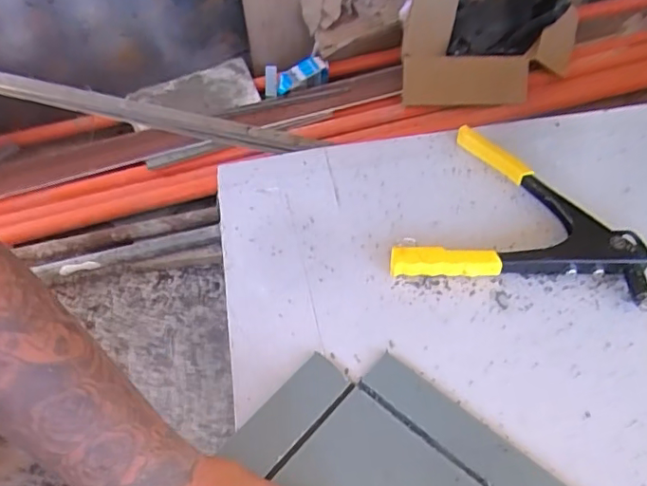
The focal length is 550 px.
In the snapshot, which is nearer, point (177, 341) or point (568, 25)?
point (177, 341)

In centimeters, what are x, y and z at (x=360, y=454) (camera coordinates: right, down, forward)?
(3.1, 17.3, 44.9)

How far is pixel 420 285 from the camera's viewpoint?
21.61 inches

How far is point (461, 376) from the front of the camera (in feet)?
1.612

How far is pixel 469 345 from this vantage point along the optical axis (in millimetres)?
511

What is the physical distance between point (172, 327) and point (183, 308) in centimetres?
7.8

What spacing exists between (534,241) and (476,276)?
0.083 m

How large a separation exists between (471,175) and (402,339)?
23.4cm

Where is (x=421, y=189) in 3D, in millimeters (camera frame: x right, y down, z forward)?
(112, -61, 630)

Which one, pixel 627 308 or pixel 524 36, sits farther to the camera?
pixel 524 36

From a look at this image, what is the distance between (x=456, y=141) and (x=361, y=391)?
33.4 centimetres

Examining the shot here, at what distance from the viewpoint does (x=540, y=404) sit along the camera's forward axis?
47.4cm

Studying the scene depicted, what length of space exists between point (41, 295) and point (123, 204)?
155.5 cm

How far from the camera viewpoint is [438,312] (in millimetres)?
533

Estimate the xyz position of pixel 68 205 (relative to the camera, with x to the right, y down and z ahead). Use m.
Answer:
(-0.828, -0.121, 1.796)

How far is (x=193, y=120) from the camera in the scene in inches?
56.43

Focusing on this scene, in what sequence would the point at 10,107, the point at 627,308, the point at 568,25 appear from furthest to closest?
the point at 10,107
the point at 568,25
the point at 627,308

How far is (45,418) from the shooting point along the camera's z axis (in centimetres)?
29.5

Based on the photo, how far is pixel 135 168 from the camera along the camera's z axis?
176.2 cm

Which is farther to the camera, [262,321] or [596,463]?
[262,321]

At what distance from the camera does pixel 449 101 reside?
1.785 meters

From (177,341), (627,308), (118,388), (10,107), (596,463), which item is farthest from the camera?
(10,107)

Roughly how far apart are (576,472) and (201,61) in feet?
6.191
